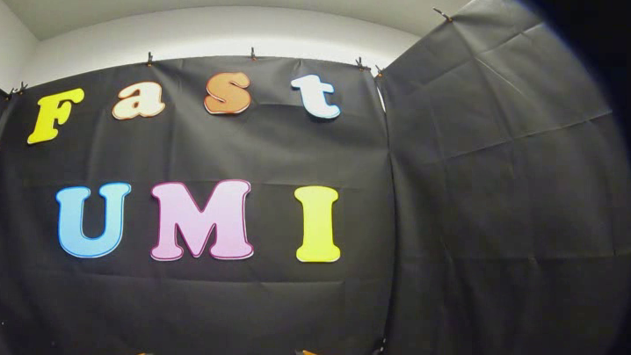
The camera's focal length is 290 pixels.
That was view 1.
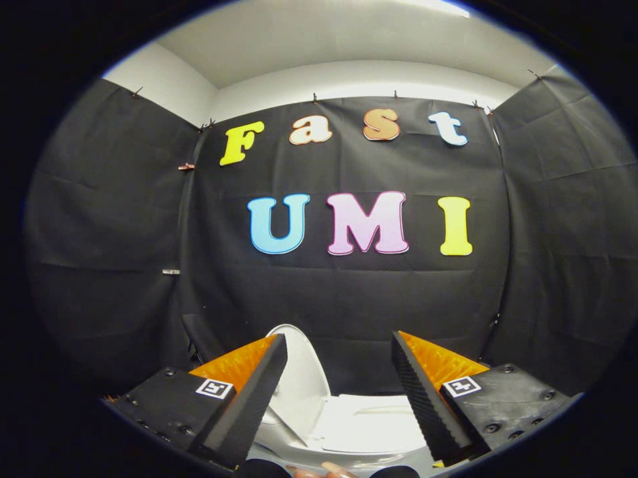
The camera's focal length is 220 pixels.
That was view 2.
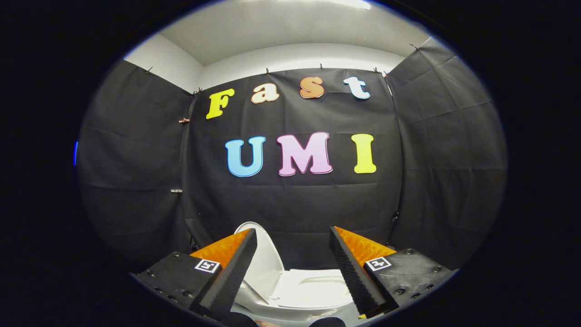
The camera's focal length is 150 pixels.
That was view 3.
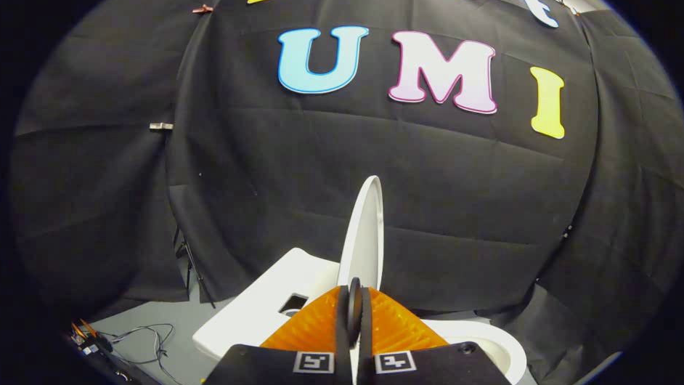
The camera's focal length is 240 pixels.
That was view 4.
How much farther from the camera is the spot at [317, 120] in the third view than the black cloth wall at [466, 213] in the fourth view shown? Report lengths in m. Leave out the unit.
0.32
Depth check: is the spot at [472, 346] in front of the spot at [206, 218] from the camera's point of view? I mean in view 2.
Yes
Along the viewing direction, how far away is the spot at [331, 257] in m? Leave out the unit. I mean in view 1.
0.97
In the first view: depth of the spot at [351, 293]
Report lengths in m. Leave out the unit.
0.93
